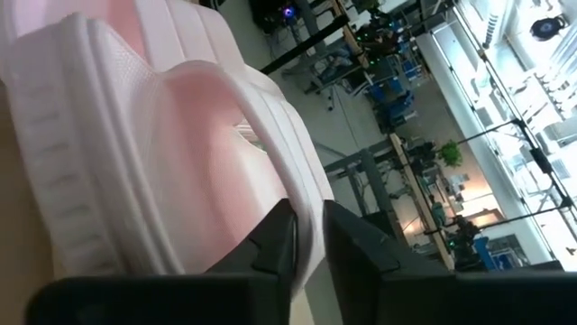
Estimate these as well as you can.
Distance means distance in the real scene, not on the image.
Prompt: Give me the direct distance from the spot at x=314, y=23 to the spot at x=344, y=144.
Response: Just about 157.7 centimetres.

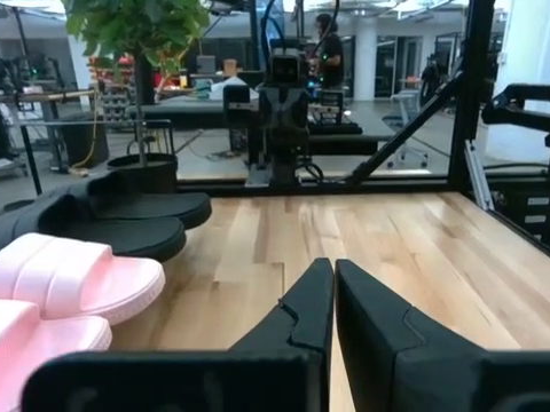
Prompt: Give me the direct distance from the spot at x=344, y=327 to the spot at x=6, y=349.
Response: Just about 27.4 centimetres.

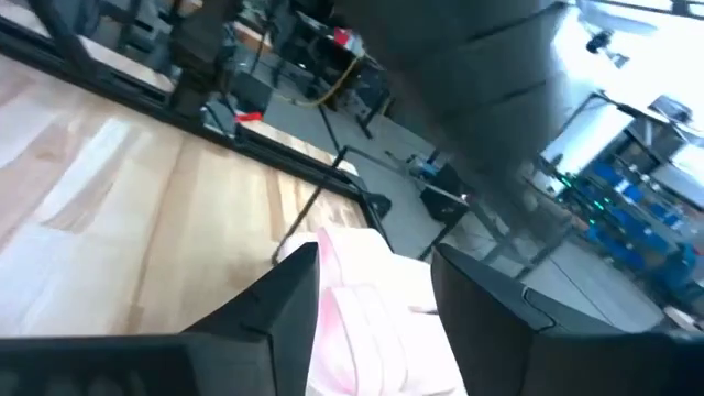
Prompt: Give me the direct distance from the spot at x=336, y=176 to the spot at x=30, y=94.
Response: Just about 48.0 centimetres.

